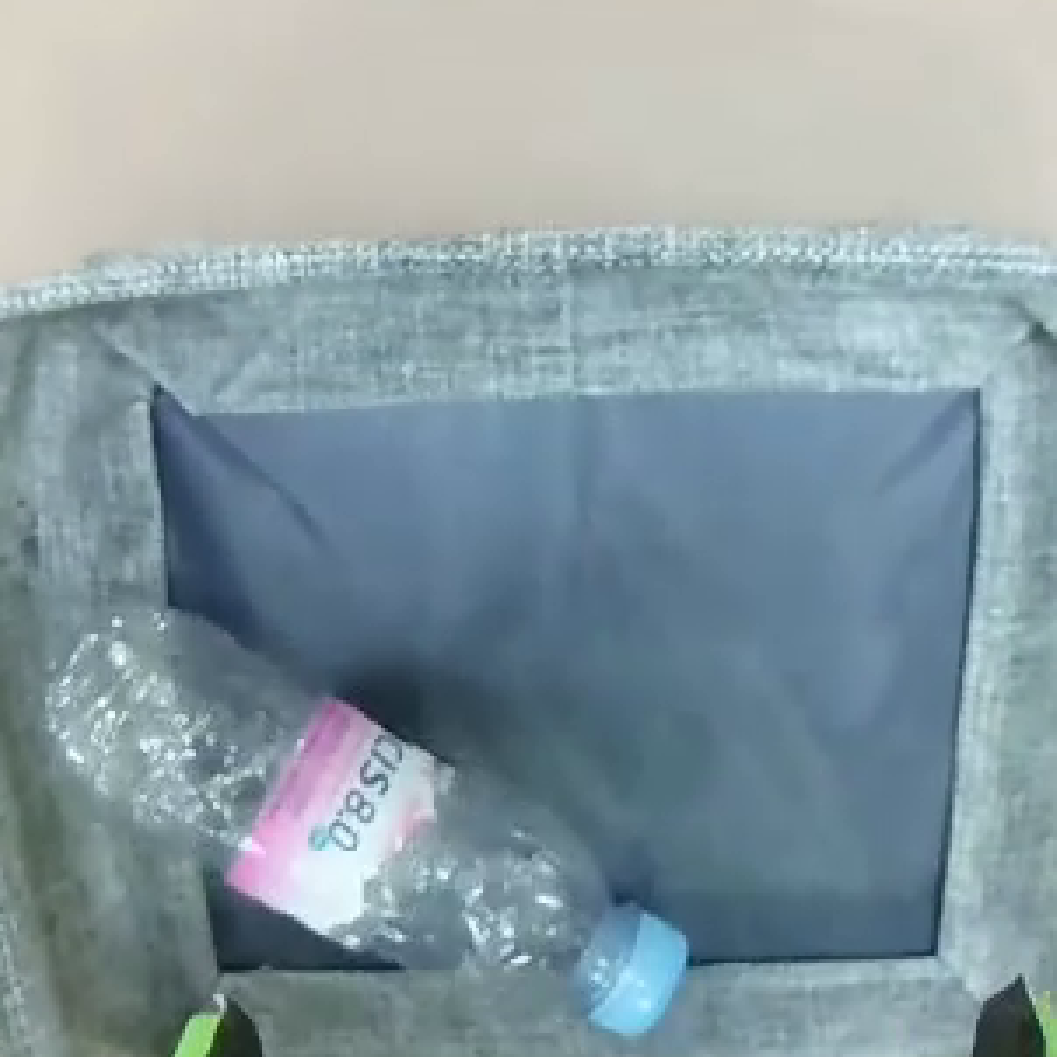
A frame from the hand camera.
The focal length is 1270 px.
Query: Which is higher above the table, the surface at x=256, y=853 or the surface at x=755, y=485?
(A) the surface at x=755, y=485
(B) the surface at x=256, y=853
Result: B
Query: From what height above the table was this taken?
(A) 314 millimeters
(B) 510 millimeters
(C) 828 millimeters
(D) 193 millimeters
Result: A
